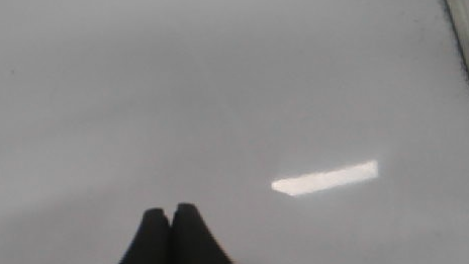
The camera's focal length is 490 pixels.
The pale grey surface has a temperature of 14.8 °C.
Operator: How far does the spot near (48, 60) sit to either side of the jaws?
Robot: Left: 2in
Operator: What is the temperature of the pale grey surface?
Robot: 14.8 °C
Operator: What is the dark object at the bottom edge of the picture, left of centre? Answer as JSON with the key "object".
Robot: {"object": "gripper fingertips"}
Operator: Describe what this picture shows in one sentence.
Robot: A blurry view of a plain, pale grey surface with a bright white patch on it, dark gripper tips at the bottom and a strip of something else in the top right corner.
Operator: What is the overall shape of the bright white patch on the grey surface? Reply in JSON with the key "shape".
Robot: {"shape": "long, narrow strip"}
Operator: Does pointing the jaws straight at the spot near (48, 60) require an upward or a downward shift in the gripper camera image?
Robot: Up
